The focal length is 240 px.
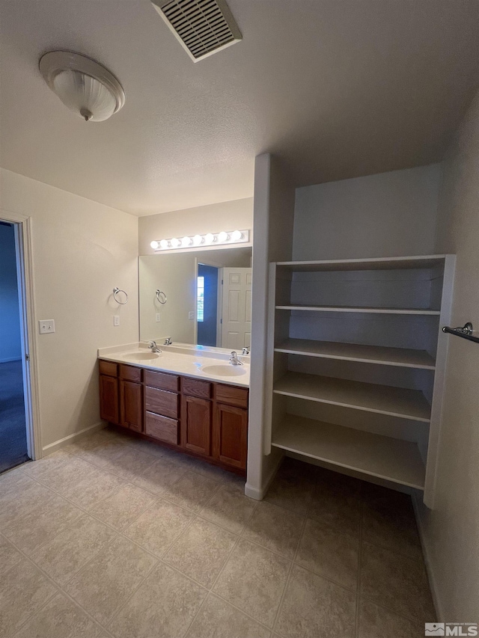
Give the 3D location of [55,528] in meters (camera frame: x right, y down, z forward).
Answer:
(-1.15, 1.31, 1.52)

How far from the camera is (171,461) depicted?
7.20 feet

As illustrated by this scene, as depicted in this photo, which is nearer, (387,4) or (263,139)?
(387,4)

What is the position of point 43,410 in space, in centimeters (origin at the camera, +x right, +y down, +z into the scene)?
(-175, 83, 218)

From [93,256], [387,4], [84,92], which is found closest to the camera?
[387,4]

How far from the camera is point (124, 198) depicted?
2334mm

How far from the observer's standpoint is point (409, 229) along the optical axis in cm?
175

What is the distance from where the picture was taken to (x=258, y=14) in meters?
0.79

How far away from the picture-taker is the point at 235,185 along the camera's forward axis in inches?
79.5

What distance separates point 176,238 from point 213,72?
66.8 inches

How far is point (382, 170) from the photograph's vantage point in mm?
1747

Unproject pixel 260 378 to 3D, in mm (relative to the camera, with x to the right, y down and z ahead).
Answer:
(143, 410, 1688)

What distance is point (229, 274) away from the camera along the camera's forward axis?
7.75ft

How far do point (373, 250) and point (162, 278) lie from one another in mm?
2142

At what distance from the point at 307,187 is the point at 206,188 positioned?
857 millimetres

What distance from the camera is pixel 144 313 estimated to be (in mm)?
2953

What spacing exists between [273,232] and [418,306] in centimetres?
114

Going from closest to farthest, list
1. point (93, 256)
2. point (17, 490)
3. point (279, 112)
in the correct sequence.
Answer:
1. point (279, 112)
2. point (17, 490)
3. point (93, 256)

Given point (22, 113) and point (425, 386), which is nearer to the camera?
point (22, 113)

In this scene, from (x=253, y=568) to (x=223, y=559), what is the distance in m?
0.17

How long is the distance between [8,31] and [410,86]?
1568mm

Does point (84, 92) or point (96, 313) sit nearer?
point (84, 92)

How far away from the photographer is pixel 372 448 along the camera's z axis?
1719 millimetres
